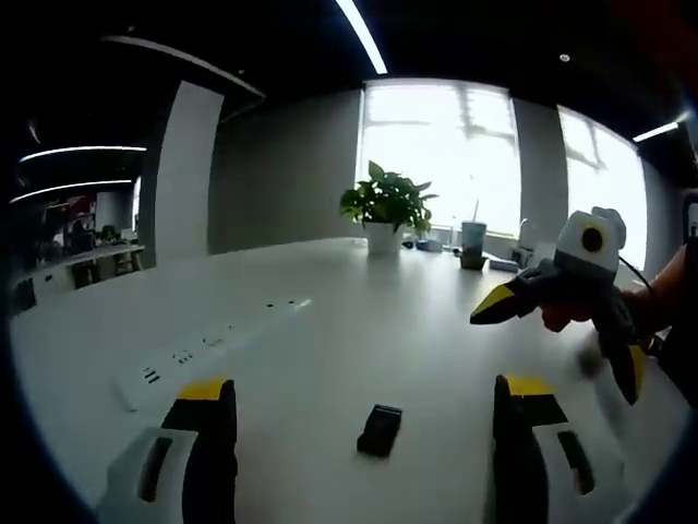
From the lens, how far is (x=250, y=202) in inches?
102.01

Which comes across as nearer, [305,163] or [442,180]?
[442,180]

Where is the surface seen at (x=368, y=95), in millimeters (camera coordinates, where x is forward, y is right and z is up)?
(2144, 94, 2120)

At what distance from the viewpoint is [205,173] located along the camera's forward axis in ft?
6.608

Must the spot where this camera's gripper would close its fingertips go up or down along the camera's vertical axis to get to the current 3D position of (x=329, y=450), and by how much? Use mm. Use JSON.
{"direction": "down", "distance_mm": 58}

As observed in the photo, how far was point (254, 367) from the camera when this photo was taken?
18.9cm

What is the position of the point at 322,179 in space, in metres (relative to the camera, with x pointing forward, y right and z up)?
(2.344, -0.411, 1.030)

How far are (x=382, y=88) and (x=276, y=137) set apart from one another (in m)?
1.411

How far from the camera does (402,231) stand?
0.905 m

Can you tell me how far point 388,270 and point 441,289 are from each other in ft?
0.663

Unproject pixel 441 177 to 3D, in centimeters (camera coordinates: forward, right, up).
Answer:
(211.9, 82.8, 99.2)

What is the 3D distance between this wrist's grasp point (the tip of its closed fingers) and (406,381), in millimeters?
88

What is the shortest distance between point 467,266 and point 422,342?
56.1 cm

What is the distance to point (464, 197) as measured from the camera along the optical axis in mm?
2080

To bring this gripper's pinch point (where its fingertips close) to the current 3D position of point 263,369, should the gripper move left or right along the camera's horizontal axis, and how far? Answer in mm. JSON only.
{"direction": "left", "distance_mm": 86}

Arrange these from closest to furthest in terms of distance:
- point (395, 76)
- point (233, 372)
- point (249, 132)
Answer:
point (233, 372)
point (395, 76)
point (249, 132)

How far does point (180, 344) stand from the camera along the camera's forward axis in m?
0.196

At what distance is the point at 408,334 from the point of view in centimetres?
27.4

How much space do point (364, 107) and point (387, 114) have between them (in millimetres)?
293

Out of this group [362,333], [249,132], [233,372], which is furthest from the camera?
[249,132]

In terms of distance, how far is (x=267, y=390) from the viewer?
0.161m

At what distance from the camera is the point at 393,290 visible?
1.492ft

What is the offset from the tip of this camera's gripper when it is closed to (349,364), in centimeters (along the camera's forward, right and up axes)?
(8.6, -0.8, -3.5)

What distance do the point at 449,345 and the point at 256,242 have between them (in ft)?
9.301

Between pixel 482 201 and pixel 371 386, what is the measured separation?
236.3cm

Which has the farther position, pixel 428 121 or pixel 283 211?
pixel 283 211

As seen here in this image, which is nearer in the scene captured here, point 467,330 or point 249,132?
point 467,330
